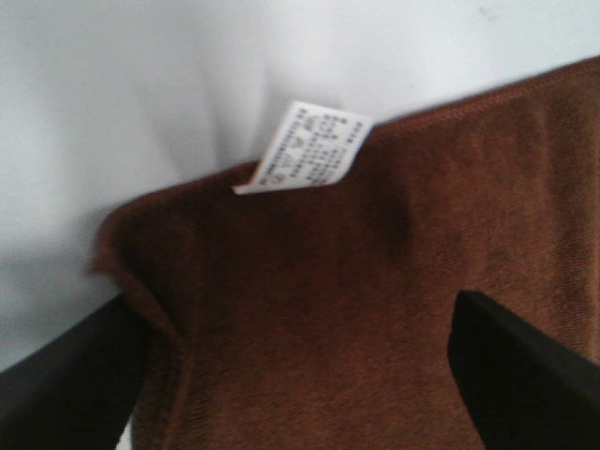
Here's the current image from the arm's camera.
**Which object lies further away from the lens, the point at (529,423) or the point at (291,23)?
[1] the point at (291,23)
[2] the point at (529,423)**
[1] the point at (291,23)

**What distance separates the point at (555,242) from the point at (291,23)?
[1] 0.066m
[2] 0.036m
[3] 0.120m**
[3] 0.120m

**camera to the point at (555,242) distance pls
[1] 0.326m
[2] 0.044m
[3] 0.167m
[4] 0.085m**
[3] 0.167m

**Estimate, in the real 3D scene, the distance from the point at (322,152) to the point at (387,349).
[1] 0.033m
[2] 0.323m
[3] 0.150m
[4] 0.070m**
[4] 0.070m

**Who is nearer to the camera, the point at (531,360) or the point at (387,349)?
[1] the point at (387,349)
[2] the point at (531,360)**
[2] the point at (531,360)

